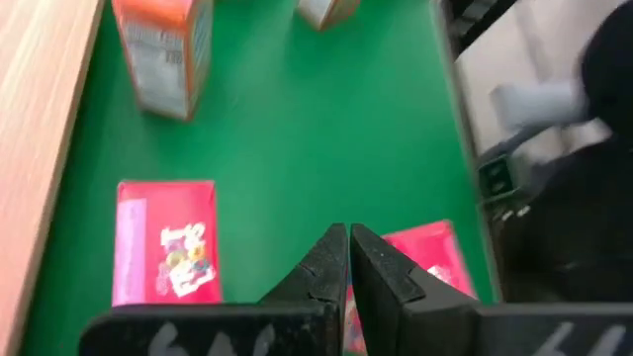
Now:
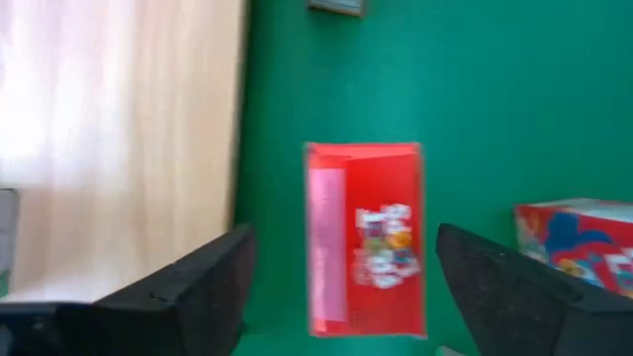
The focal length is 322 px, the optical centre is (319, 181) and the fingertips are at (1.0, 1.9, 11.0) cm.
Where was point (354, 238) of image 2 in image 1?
[159, 255]
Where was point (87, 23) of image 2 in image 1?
out of view
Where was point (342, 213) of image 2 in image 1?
[147, 234]
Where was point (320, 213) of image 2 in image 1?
[127, 235]
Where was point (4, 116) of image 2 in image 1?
out of view
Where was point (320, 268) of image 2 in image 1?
[124, 284]
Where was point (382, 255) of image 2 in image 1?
[181, 266]
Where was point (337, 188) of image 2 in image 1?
[143, 214]
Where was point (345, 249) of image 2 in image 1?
[149, 265]
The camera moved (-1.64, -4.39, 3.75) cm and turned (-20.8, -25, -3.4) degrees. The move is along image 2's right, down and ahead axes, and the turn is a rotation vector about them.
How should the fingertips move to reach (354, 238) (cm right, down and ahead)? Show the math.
Match in image 1: (159, 255)
Lens distortion: small
Corrected for the turn = (159, 255) rotated by (20.8, 25, 3.4) degrees = (313, 129)
Disparity in y = 129 - 238 = -109 px
Pixels from centre = 129 - 181 = -52 px
Depth = (focal length × move down - pixels from centre × move ahead) / disparity = (322 × (-4.39) - (-52) × 3.75) / (-109) = (-1413.58 - (-195)) / (-109) = -1218.58 / (-109) = 11.2 cm
Right of the camera = (x - centre x) × depth / focal length = (354 - 319) × 11.2 / 322 = 1.2 cm
Down from the camera = (y - centre y) × depth / focal length = (238 - 181) × 11.2 / 322 = 2.0 cm
From the fingertips = (right, down, depth) - fingertips = (1.2, 2.0, 11.2) - (1.0, 1.9, 11.0) = (0.2, 0.1, 0.2) cm
Is that point where the fingertips would close? yes
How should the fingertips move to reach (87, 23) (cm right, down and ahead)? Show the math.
Match in image 1: out of view, so can't triangulate
Estimated depth ≈ 19.8 cm
Right of the camera ≈ -14.5 cm
Down from the camera ≈ -9.9 cm
From the fingertips = (right, down, depth) - fingertips = (-14.5, -9.9, 19.8) - (1.0, 1.9, 11.0) = (-15.5, -11.8, 8.8) cm
Is that point where the fingertips would close? no
